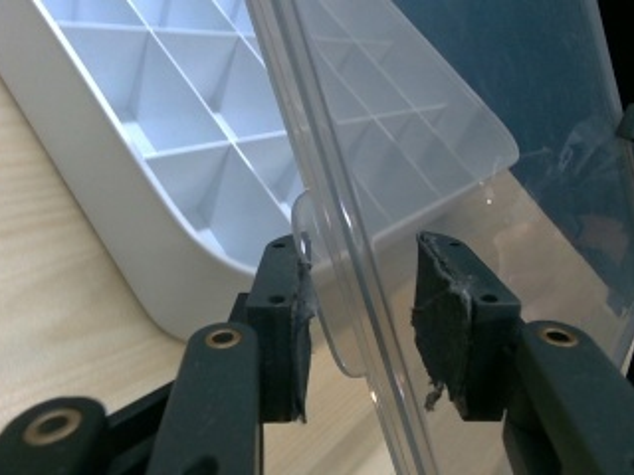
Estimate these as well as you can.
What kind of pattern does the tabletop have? The tabletop has a light wood grain pattern.
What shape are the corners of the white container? Rounded
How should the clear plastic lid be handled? Grip it gently by the edge
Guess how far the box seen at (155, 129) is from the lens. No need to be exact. 246 mm
